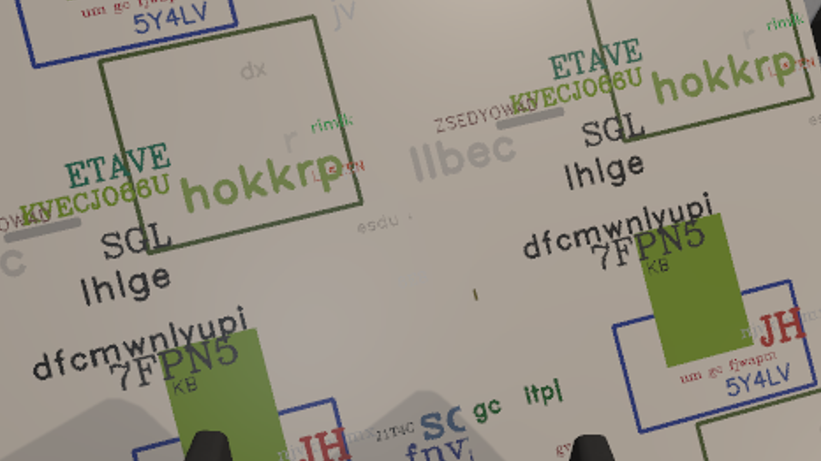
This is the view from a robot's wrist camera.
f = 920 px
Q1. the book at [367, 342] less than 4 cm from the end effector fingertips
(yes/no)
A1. yes

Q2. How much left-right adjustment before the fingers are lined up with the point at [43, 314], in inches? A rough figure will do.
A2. left 2 in

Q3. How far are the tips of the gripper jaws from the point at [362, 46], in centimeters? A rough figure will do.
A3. roughly 6 cm

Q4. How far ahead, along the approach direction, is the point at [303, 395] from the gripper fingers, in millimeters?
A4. roughly 12 mm

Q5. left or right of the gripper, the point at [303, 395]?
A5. left

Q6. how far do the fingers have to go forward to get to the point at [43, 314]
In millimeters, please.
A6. roughly 18 mm

